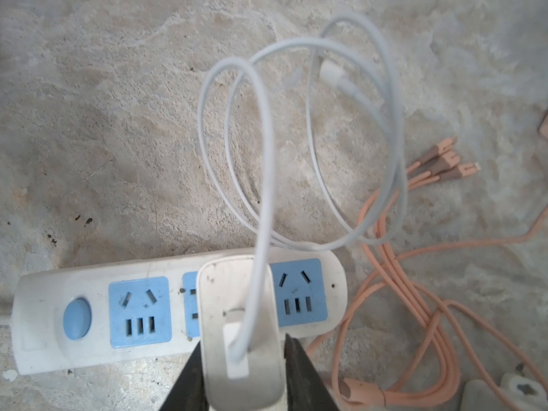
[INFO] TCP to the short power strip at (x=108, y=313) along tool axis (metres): 0.034
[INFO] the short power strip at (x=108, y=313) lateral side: left
